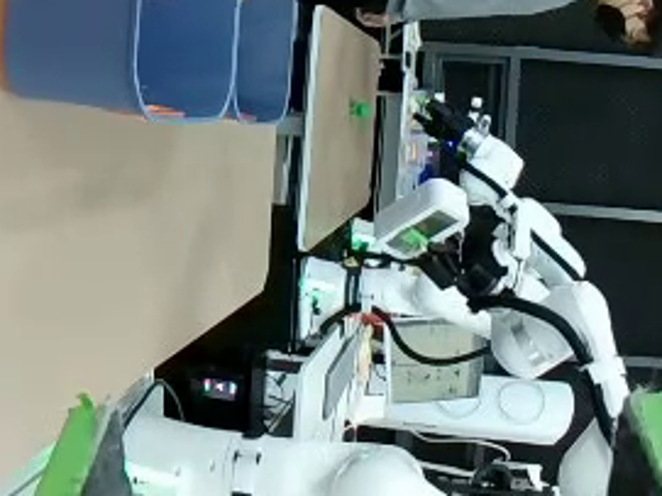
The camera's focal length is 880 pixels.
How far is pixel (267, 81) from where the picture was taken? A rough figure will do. 781 mm.
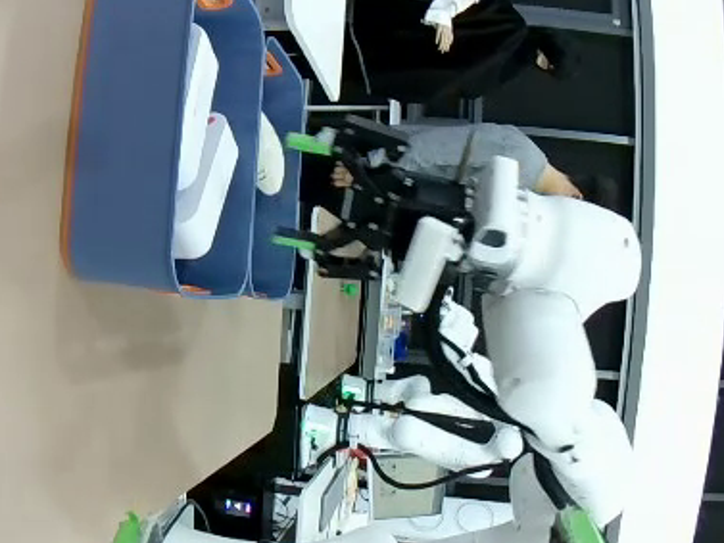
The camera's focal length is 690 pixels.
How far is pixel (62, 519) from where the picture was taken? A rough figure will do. 491 mm.
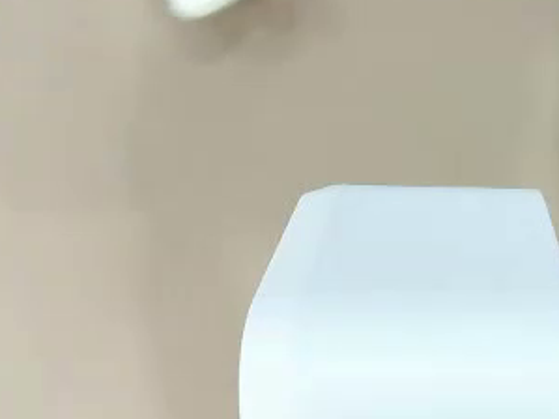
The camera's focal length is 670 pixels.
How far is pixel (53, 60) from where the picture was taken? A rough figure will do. 394 mm.
